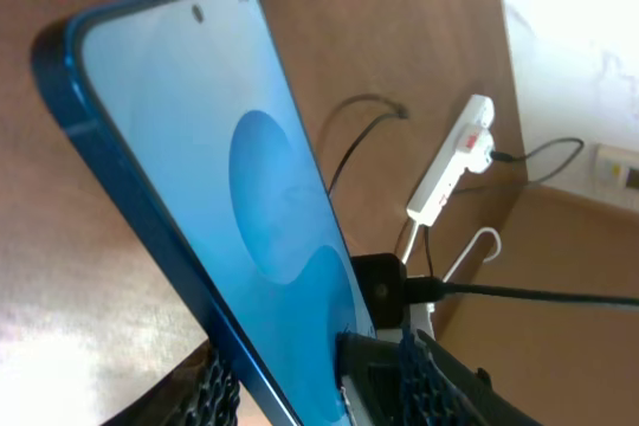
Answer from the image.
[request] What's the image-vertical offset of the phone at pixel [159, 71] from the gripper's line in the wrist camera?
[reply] up: 65 mm
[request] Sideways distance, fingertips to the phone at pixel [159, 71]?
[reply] left: 27 mm
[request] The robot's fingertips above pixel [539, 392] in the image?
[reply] yes
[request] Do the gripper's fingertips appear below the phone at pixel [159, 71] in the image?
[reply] yes
